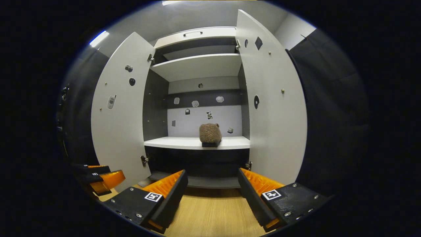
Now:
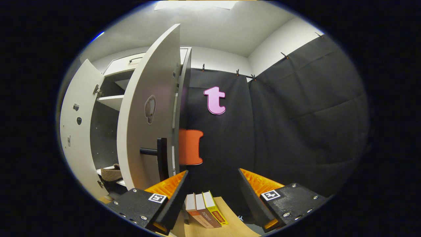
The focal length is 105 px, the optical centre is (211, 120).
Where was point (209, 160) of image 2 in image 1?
hidden
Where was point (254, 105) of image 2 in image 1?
hidden
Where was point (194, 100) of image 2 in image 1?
hidden
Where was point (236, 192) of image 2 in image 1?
hidden
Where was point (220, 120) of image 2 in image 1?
hidden
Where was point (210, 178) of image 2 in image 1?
hidden
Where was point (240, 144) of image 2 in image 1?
hidden
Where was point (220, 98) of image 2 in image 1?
hidden
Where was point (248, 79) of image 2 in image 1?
hidden
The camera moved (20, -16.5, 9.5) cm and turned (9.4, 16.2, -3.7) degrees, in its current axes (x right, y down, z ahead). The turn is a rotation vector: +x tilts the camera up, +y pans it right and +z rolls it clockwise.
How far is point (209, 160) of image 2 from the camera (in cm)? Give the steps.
Same point in image 1: hidden, so can't triangulate
Depth ≈ 76.1 cm
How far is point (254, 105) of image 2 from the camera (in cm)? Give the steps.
Same point in image 1: hidden, so can't triangulate
Depth ≈ 95.8 cm
